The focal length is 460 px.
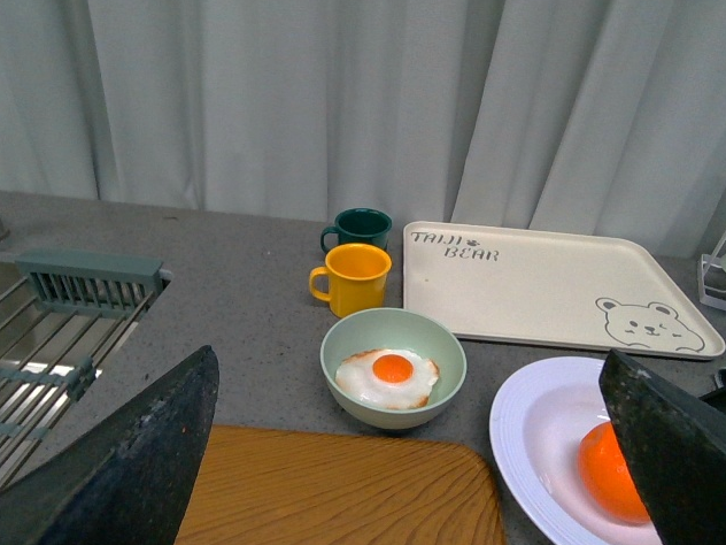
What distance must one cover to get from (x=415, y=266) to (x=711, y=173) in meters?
0.443

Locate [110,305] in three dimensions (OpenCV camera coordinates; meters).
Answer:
(-0.356, 0.046, 0.643)

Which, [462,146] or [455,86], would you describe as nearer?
[455,86]

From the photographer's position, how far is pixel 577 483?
37.9 cm

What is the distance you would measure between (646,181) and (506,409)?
0.467 metres

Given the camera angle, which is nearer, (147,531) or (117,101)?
(147,531)

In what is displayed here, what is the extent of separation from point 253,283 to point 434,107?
1.148 feet

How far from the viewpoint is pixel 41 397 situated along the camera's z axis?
18.92 inches

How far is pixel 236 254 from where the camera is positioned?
0.668 meters

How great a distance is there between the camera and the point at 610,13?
21.66 inches

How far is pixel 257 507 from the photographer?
0.337 metres

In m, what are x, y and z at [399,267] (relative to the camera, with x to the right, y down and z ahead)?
(0.052, -0.007, 0.665)

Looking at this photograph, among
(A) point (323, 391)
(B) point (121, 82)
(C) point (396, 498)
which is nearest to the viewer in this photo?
(C) point (396, 498)

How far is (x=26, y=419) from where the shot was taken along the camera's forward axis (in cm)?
46.1

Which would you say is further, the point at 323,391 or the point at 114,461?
the point at 323,391

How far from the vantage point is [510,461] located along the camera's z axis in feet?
1.192

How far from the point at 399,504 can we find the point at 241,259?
1.382ft

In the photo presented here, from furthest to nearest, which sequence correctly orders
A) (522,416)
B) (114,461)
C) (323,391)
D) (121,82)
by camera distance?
(121,82) > (323,391) > (522,416) > (114,461)

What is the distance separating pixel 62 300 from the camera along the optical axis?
0.647m

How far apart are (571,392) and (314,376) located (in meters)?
0.255

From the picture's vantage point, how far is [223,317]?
54.3cm

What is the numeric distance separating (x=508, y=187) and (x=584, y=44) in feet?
0.685

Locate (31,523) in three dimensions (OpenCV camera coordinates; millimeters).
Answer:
(-41, 31, 55)
